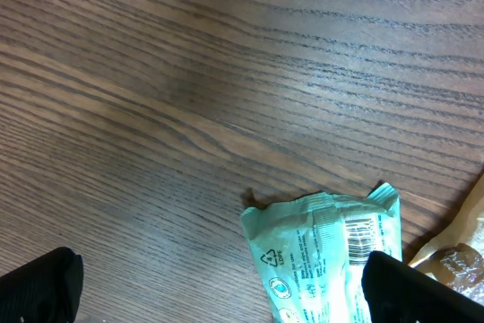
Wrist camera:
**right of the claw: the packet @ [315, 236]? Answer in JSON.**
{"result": true}

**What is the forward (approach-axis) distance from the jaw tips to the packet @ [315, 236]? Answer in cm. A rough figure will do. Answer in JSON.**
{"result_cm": 5}

